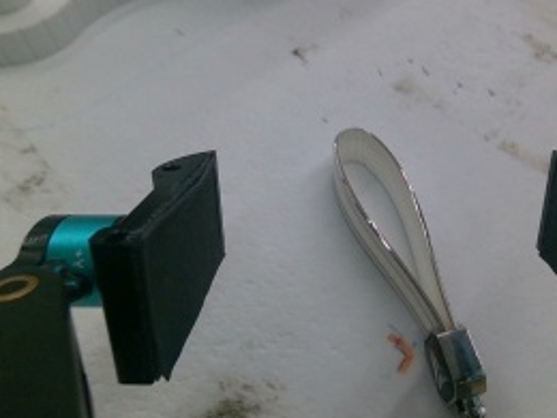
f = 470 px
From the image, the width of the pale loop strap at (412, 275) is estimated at 2 centimeters.
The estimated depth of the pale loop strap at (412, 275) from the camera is 13 centimeters.
